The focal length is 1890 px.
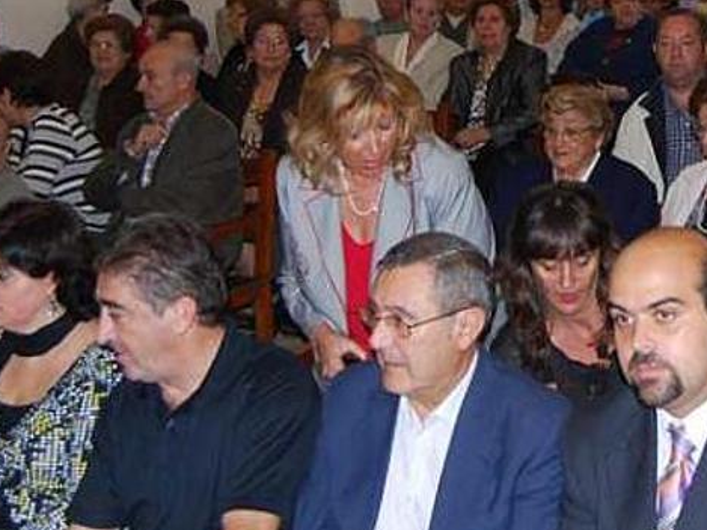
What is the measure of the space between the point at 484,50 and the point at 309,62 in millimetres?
1148

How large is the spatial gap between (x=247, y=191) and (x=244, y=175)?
0.22 meters

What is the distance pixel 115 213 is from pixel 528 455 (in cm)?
364

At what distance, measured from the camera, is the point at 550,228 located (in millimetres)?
3975

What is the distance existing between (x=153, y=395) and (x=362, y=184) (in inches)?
51.7

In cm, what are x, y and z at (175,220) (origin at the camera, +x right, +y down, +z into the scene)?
(-34, -8, 361)

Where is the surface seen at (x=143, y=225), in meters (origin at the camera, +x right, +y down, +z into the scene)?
(-0.40, -0.08, 3.58)

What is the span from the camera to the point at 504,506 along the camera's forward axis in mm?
3258

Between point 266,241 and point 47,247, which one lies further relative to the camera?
point 266,241

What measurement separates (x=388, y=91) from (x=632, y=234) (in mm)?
955

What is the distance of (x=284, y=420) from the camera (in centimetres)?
351

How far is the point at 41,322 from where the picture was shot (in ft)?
13.1

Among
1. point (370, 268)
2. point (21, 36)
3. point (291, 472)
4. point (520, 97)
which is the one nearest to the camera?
point (291, 472)

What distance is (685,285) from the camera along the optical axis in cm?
285

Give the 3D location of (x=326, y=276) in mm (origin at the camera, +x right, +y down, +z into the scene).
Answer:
(-69, 29, 4807)

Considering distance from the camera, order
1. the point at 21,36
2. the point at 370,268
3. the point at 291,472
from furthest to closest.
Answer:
the point at 21,36, the point at 370,268, the point at 291,472

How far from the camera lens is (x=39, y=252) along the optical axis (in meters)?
3.97

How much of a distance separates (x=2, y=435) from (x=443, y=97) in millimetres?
4782

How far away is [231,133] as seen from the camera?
258 inches

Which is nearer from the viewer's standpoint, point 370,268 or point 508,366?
point 508,366

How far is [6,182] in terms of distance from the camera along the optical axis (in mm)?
5685

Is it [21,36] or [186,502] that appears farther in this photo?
[21,36]

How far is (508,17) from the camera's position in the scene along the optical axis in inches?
319
